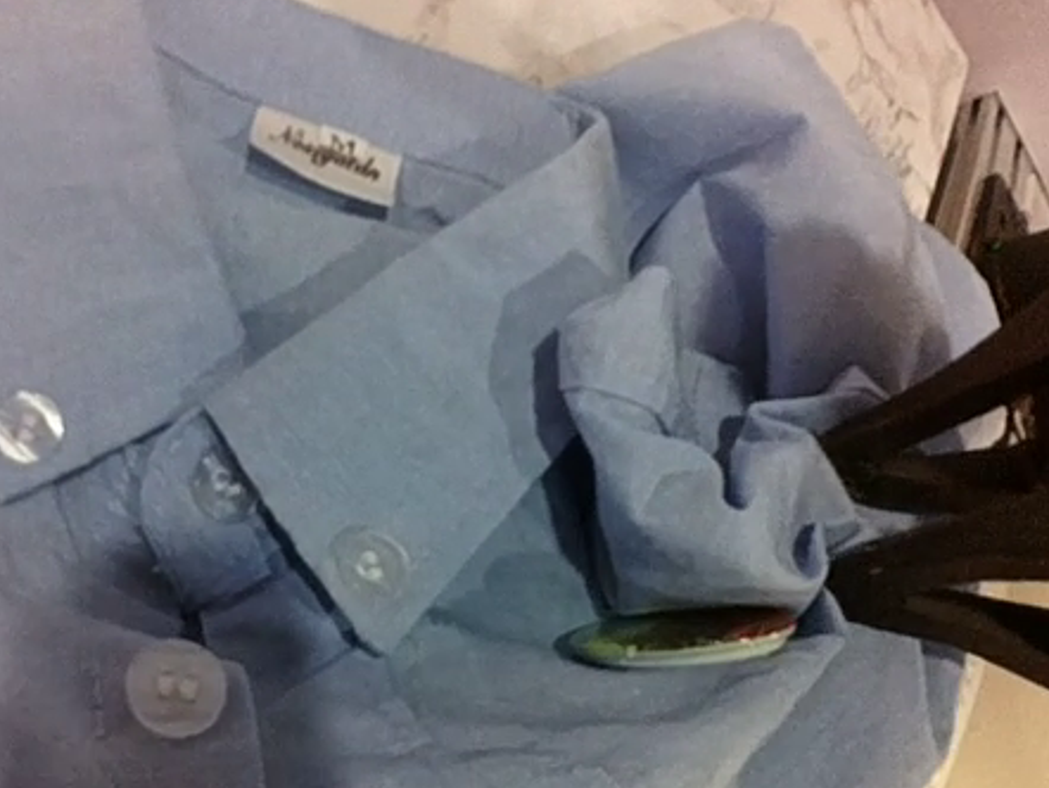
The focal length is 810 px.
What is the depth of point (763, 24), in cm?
17.3
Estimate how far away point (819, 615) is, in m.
0.144
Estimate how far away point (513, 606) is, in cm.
14.4
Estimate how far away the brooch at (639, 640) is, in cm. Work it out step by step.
True span ~ 4.2 cm
Edge pixels: (556, 646), (793, 631)
Apparent span = sqrt((793 - 556)**2 + (646 - 631)**2) = 237 px
Distance = focal length * true span / apparent span = 810 * 4.2 / 237 = 14.4 cm
